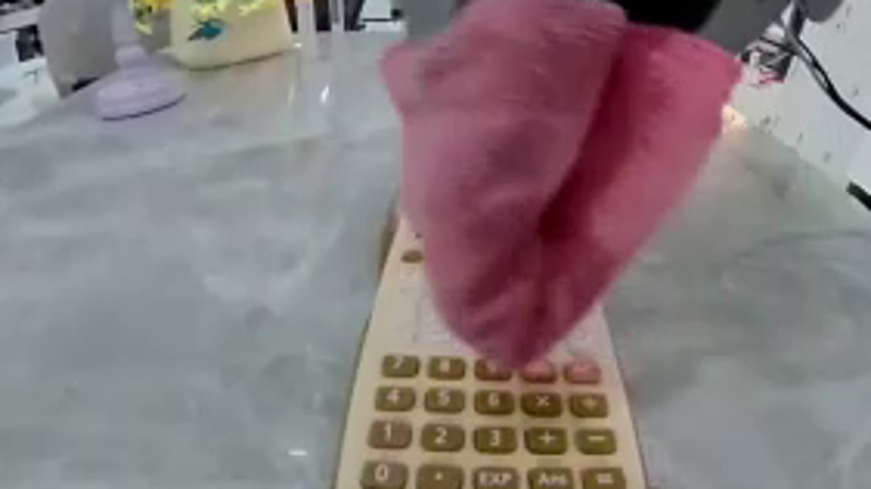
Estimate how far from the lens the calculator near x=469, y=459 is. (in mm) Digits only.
102
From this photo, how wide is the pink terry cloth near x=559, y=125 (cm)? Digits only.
6.8
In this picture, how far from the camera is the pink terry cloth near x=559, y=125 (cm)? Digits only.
9.6
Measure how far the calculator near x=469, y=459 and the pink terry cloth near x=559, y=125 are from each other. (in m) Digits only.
0.077
